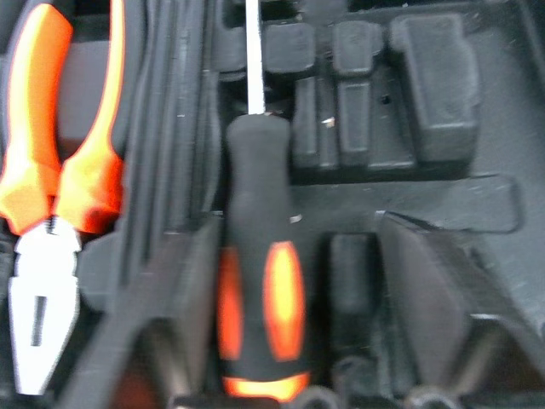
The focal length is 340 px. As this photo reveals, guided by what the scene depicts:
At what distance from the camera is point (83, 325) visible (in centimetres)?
10.0

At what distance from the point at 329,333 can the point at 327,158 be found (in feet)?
0.173

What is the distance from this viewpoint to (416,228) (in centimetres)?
9.1

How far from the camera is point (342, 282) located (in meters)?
0.096

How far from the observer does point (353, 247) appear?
99 millimetres

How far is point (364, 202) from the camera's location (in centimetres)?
11.0

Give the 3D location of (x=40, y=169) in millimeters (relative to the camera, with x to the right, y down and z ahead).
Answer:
(-76, -12, 109)

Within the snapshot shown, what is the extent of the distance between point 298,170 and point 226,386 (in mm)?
65

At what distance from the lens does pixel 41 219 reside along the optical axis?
106mm

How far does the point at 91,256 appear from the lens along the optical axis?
0.331 ft

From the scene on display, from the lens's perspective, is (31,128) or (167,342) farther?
(31,128)

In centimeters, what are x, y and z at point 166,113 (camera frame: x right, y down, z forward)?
(-3.3, -2.9, 10.6)

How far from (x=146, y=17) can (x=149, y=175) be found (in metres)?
0.063

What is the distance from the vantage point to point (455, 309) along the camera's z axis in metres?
0.063

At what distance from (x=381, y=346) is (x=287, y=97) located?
8.3cm

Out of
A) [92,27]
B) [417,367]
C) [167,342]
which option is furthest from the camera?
[92,27]

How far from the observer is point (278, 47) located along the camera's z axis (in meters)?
0.112

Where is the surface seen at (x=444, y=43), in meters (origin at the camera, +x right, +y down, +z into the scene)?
(0.054, -0.051, 0.104)

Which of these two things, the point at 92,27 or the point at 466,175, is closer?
the point at 466,175

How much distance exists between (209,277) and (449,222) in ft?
0.247

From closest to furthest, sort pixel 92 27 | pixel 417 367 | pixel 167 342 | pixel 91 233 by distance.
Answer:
pixel 167 342
pixel 417 367
pixel 91 233
pixel 92 27

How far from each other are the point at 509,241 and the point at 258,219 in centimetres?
7.7

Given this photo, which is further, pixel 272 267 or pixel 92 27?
pixel 92 27
